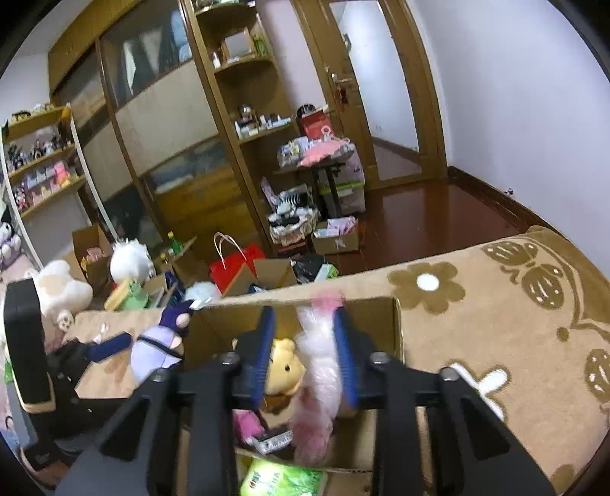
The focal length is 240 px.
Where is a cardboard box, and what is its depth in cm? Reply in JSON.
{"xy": [348, 242], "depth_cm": 117.3}
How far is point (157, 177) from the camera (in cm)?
124.9
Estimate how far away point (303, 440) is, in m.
0.12
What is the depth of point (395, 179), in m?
1.78
